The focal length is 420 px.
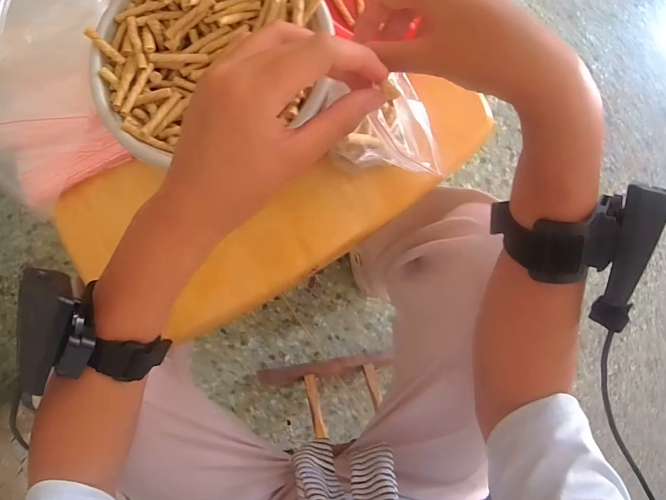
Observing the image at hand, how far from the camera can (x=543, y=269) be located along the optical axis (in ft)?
0.675

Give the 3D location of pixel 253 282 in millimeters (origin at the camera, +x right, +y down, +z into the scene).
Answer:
(-69, 28, 357)

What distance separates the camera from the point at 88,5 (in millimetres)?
284

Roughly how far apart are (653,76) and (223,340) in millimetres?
1339

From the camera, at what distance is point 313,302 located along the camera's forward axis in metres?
0.803

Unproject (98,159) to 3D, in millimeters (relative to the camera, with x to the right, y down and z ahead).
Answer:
(-199, -73, 308)

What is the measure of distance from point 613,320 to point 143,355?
28.2 centimetres

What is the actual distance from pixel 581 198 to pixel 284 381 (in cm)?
71.7

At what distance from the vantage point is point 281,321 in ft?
2.634

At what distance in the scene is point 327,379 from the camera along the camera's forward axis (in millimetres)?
834

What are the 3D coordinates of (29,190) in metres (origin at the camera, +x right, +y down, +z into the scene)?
(-0.271, -0.047, 0.299)

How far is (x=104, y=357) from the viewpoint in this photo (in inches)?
8.00

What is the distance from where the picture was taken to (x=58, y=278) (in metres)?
0.184

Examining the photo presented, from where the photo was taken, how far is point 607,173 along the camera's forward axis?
874 millimetres

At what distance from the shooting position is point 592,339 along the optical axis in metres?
0.920
